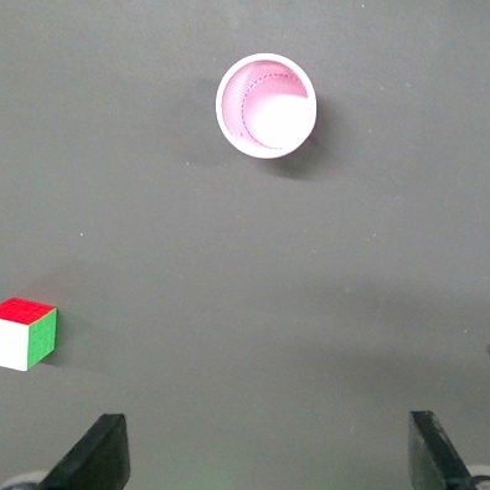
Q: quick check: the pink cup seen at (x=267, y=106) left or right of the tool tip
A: The answer is left.
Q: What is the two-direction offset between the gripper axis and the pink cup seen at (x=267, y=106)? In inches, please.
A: The gripper should go 1.0 in to the left and 7.8 in up.
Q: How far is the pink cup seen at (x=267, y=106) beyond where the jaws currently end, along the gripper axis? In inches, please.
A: Something like 14.6 in.
